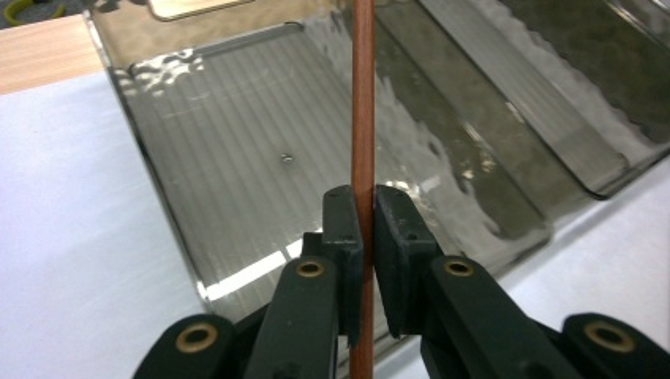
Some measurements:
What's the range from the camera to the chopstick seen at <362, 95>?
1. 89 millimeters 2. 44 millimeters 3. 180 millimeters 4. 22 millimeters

1

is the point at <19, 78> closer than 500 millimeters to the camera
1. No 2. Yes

2

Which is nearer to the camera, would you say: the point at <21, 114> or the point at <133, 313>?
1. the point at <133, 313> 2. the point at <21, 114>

1

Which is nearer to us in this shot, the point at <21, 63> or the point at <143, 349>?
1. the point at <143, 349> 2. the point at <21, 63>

1

